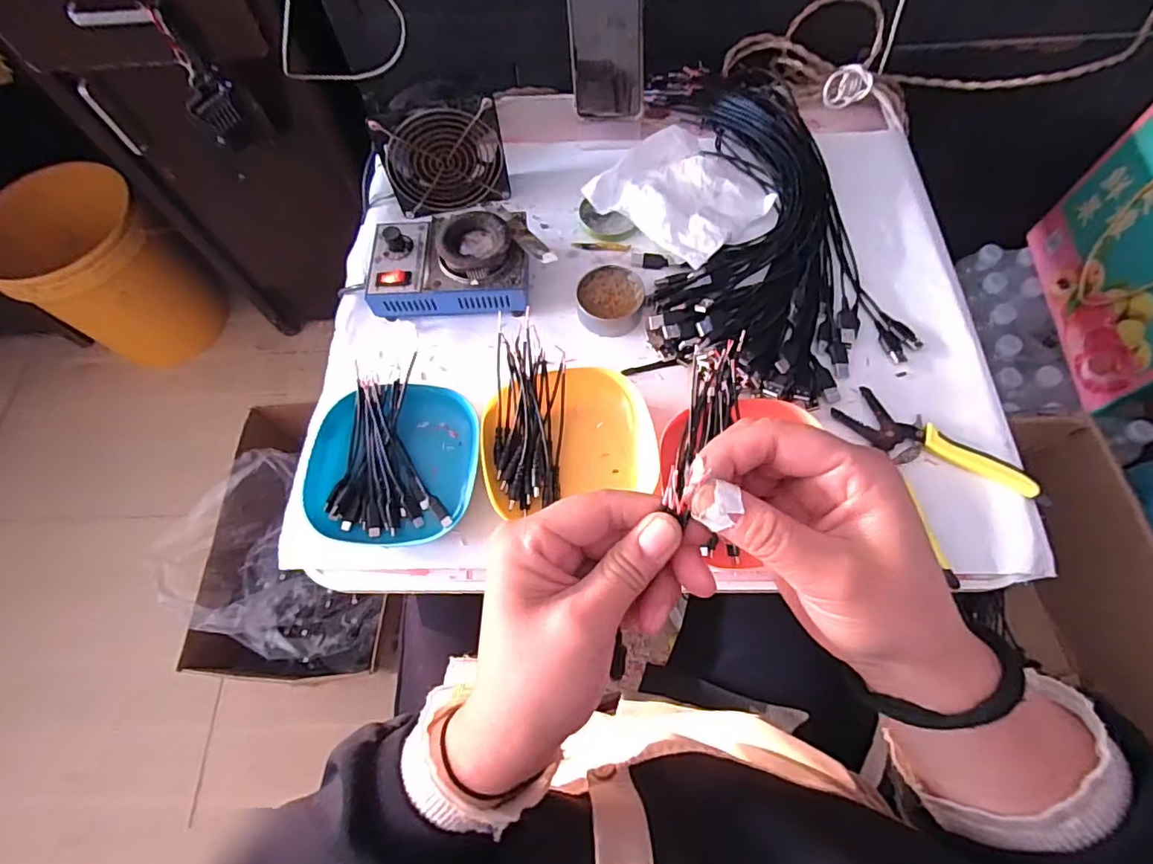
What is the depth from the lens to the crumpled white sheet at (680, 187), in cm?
57.4
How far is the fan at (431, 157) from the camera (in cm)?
55.6
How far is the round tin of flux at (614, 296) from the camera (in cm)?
53.2
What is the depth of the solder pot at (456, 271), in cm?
53.8
